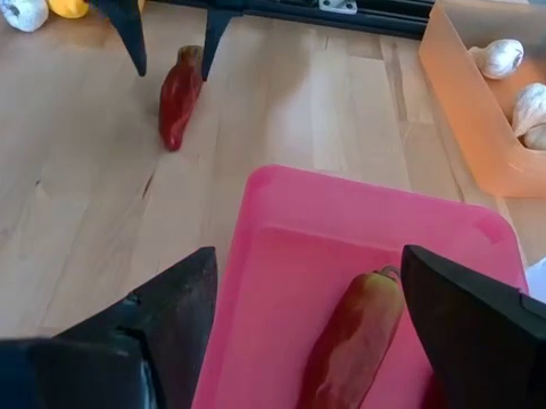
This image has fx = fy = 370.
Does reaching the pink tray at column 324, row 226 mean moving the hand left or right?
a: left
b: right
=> b
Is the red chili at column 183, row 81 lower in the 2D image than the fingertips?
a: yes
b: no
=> b
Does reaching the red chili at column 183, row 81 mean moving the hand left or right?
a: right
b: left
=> b
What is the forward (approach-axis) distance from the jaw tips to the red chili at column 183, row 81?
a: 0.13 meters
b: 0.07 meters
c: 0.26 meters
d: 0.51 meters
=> c
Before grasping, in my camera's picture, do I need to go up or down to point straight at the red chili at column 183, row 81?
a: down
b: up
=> b
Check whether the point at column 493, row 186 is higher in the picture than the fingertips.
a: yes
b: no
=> a
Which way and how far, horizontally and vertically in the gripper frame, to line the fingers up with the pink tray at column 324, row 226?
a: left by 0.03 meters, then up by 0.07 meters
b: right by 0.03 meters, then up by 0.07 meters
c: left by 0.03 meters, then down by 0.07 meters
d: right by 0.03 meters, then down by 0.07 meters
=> d
